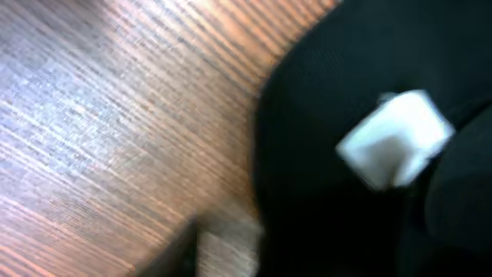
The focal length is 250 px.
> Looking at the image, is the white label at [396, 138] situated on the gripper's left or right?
right
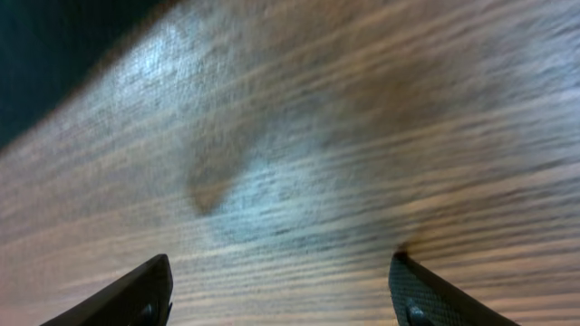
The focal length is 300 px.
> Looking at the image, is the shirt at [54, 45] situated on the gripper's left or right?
left
